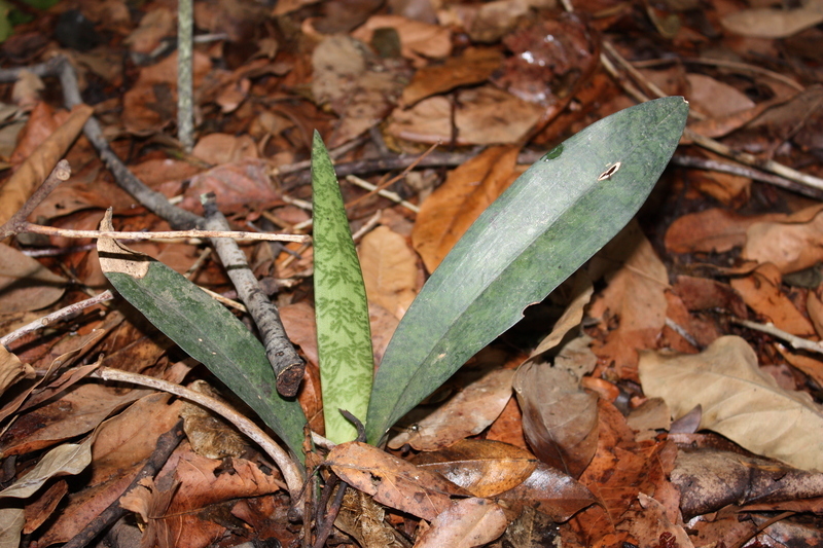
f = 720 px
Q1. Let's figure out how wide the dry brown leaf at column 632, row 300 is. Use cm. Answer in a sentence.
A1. Edge to edge, the dry brown leaf at column 632, row 300 spans 4.0 cm.

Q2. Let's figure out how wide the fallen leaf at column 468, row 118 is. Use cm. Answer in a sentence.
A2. Edge to edge, the fallen leaf at column 468, row 118 spans 3.7 cm.

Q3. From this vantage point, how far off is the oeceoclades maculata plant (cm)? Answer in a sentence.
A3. The distance from the camera to the oeceoclades maculata plant is 29.8 cm.

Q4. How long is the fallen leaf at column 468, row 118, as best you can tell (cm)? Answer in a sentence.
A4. The actual length of the fallen leaf at column 468, row 118 is close to 10.6 cm.

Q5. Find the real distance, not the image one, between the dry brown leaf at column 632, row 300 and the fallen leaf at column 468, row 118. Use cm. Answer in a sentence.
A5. The straight-line distance between the dry brown leaf at column 632, row 300 and the fallen leaf at column 468, row 118 is 17.1 cm.

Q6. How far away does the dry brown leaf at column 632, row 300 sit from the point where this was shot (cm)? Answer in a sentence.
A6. The dry brown leaf at column 632, row 300 sits 40.9 cm from the camera.

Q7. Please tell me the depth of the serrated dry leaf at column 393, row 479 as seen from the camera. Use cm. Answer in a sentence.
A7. Looking through the camera, the serrated dry leaf at column 393, row 479 is about 30.0 cm away.

